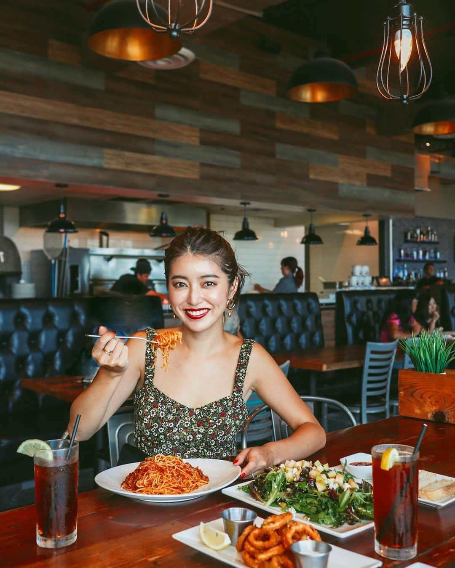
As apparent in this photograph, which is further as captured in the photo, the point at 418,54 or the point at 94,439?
the point at 94,439

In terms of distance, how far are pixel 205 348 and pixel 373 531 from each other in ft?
3.06

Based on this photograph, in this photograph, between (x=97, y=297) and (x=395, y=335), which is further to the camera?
(x=395, y=335)

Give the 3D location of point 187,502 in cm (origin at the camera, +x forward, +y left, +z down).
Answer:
(131, 9, 47)

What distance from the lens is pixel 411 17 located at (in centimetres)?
187

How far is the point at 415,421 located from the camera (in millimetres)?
2115

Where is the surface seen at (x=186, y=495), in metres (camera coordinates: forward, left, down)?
(1.26, 0.09, 0.44)

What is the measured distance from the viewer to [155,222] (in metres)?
9.20

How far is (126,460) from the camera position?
186 centimetres

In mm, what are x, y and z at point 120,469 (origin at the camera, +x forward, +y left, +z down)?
(1446, 256, 444)

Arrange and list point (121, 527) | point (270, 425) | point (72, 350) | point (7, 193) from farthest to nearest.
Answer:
point (7, 193) → point (72, 350) → point (270, 425) → point (121, 527)

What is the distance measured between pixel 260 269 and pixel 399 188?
148 inches

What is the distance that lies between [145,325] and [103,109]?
7.45 ft

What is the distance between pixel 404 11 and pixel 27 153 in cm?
393

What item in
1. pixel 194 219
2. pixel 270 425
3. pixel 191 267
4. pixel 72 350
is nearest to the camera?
pixel 191 267

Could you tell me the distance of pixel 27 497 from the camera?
10.6ft

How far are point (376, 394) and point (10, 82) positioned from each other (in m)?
3.83

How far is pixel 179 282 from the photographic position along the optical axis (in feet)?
6.19

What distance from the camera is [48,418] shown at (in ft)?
11.9

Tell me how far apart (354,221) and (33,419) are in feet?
28.8

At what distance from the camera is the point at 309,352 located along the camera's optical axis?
4.75 metres

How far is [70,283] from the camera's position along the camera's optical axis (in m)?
8.80

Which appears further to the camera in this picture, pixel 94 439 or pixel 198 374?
pixel 94 439
